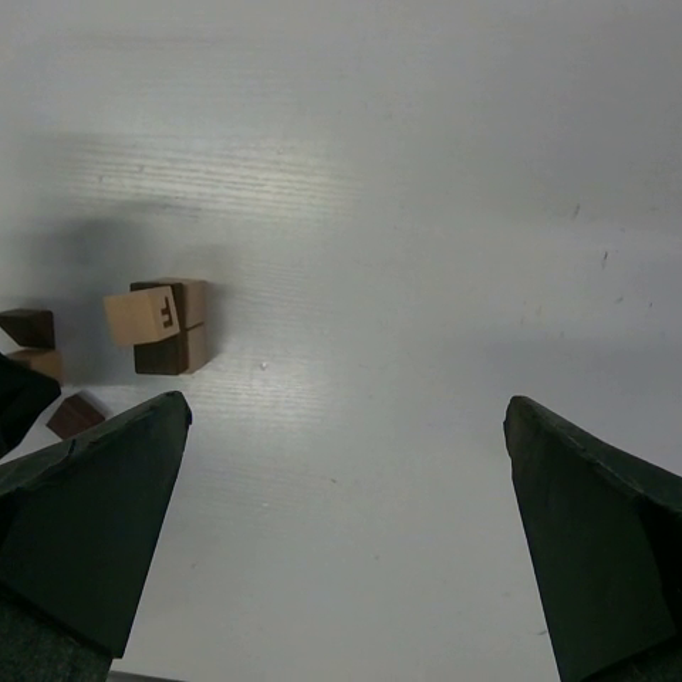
Sliding the tan block at pixel (139, 316) straight sideways in the image until it meets the dark brown cube at pixel (31, 327), which direction would it travel: left or right?
Left
Which border of the image, right or left, is farther from the tan block at pixel (139, 316)?
Right
